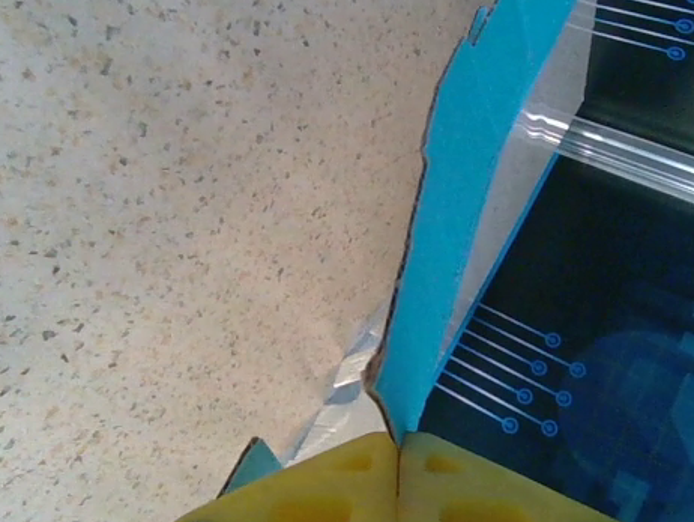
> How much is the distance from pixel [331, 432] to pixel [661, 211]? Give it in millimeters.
Just about 515 millimeters.
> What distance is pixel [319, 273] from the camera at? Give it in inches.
I'd estimate 12.0 inches.
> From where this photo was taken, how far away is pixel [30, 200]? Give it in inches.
The camera is 6.0 inches from pixel [30, 200].
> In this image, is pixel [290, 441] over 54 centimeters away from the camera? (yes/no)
No.
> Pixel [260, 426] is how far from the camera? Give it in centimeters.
Maybe 31.9 centimeters.
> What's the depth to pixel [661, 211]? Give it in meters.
It's about 0.691 meters away.
